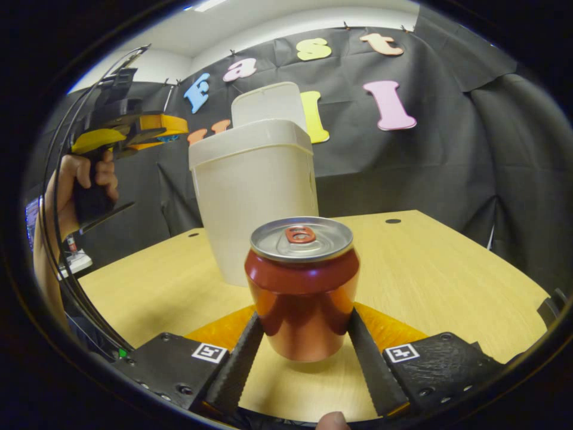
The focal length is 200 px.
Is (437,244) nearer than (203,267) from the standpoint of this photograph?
Yes

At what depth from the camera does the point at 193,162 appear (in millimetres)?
297

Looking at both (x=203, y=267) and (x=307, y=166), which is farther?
(x=203, y=267)

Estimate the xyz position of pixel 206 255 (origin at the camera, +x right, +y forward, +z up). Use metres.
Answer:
(-0.250, 0.539, -0.137)

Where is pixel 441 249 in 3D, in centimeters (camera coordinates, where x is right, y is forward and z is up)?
(31.5, 28.9, -8.0)

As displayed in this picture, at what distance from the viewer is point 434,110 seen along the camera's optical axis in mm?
503

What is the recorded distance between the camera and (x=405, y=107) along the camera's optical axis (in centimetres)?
55.7

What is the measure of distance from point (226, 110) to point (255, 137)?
89.4cm

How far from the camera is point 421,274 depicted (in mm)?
237

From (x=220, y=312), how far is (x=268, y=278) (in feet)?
0.75

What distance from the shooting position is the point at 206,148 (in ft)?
0.92

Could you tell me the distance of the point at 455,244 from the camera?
290 mm

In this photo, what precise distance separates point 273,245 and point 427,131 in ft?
2.77

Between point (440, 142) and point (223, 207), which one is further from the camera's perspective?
point (440, 142)

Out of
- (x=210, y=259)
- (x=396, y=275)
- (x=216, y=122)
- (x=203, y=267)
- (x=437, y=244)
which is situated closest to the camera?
(x=396, y=275)

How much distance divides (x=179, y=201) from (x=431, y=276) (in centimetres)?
127.9

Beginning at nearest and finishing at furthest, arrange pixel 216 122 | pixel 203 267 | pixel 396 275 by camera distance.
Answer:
pixel 396 275 → pixel 203 267 → pixel 216 122

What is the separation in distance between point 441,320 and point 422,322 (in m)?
0.03

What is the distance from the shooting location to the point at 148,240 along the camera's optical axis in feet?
3.31

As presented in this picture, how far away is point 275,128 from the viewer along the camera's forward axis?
251 millimetres

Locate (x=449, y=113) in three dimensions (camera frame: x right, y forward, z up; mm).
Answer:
(676, 470, 517)

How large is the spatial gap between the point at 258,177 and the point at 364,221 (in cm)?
49.3

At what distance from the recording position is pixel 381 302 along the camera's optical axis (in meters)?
0.20
